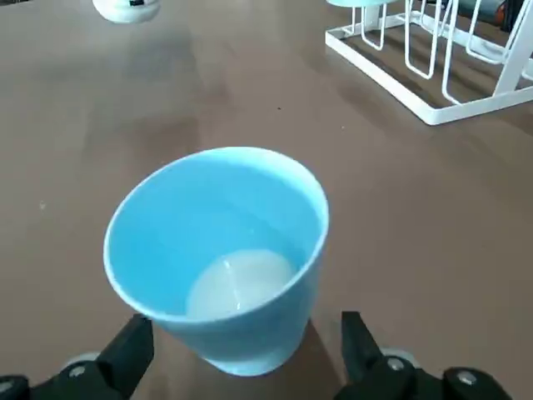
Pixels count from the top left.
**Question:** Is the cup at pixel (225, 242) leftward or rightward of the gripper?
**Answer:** Left.

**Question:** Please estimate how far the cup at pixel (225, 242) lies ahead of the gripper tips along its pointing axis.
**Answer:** Approx. 1.2 centimetres.

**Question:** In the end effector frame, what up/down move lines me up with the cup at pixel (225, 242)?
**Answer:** Up 3.3 centimetres.

